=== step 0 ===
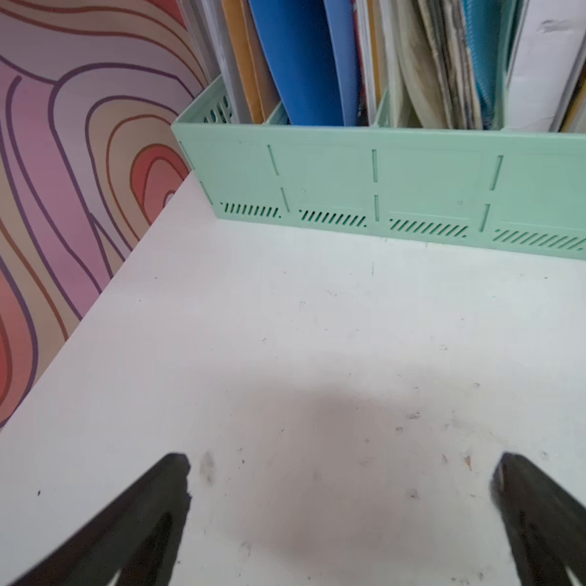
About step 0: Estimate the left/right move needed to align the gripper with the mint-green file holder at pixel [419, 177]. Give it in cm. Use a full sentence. Taken left-right from the claw, the mint-green file holder at pixel [419, 177] is located 5.4cm to the right.
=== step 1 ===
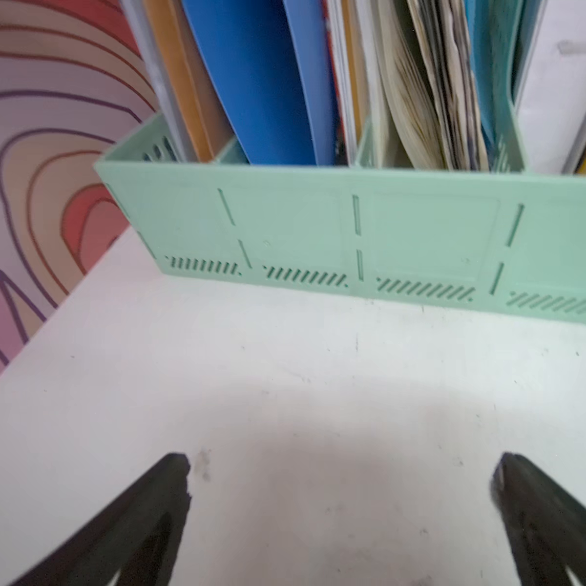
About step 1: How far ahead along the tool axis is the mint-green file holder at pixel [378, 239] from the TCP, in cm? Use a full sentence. Projected onto the approach axis, the distance from the fingertips to the mint-green file holder at pixel [378, 239] comes to 11.3cm.
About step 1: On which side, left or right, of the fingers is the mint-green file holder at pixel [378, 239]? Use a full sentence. With the gripper as reference, the mint-green file holder at pixel [378, 239] sits to the right.
